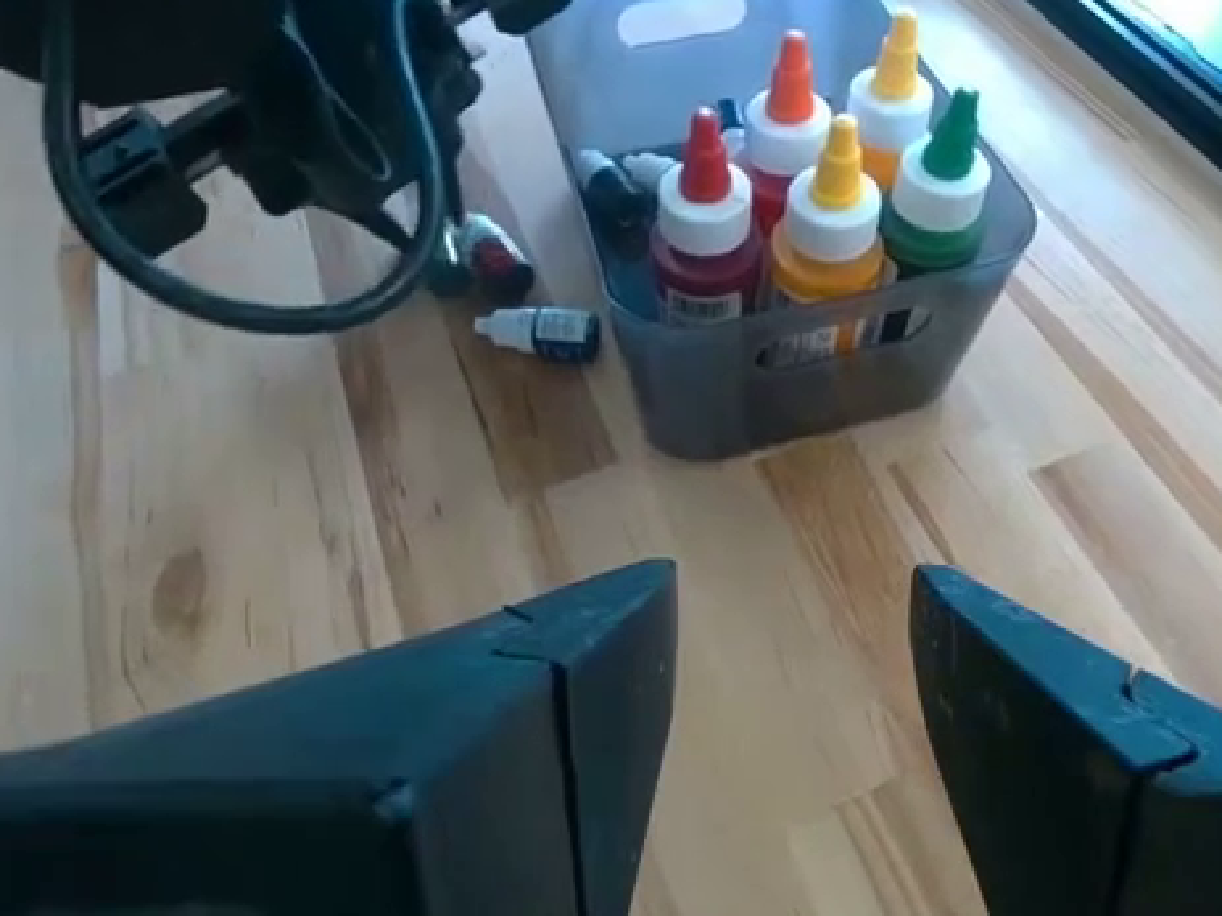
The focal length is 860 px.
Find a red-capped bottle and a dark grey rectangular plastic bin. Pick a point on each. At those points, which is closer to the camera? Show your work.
Red-capped bottle: pixel (703, 246), depth ≈ 23.7 cm
Dark grey rectangular plastic bin: pixel (721, 405), depth ≈ 28.0 cm
Comparison: 23.7 < 28.0
Closer: red-capped bottle
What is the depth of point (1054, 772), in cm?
6.9
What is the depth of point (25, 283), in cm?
36.0
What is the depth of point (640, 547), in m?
0.294
